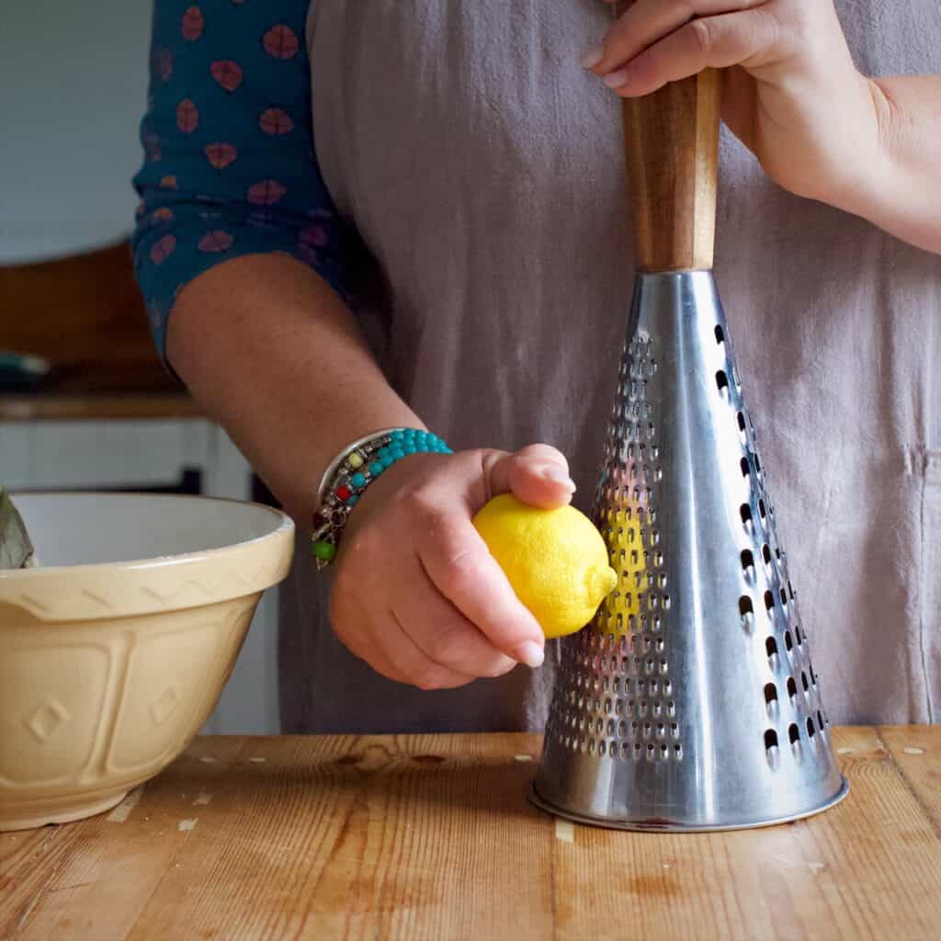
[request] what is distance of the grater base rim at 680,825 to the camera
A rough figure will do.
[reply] I'd estimate 73 centimeters.
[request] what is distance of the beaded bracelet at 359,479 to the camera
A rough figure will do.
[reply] I'd estimate 81 centimeters.
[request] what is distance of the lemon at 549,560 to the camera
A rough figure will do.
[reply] I'd estimate 72 centimeters.
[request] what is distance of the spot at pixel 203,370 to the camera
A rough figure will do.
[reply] I'd estimate 91 centimeters.
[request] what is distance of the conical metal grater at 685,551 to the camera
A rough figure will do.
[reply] I'd estimate 74 centimeters.
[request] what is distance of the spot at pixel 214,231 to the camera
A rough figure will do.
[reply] I'd estimate 94 centimeters.
